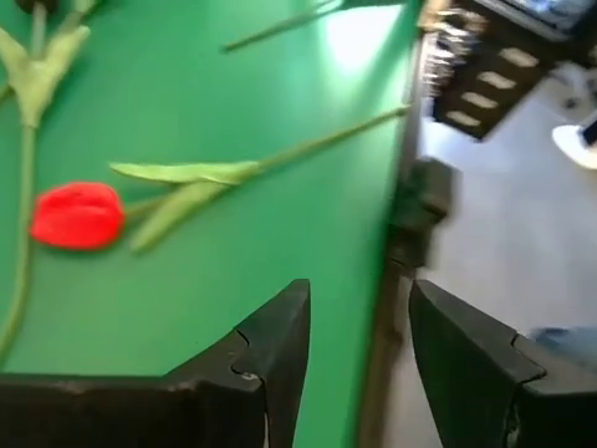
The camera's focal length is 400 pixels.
can u tell if the green stem @ x=4, y=341 is left or right of gripper
Reply in plain English. Answer: In the photo, the green stem @ x=4, y=341 is found to the left of the gripper.
from the fingertips, is the leaf @ x=225, y=173 under 38 cm away Answer: yep
Moving forward 4 cm along where it's aimed, does the hand stay short of the green stem @ x=4, y=341? Answer: yep
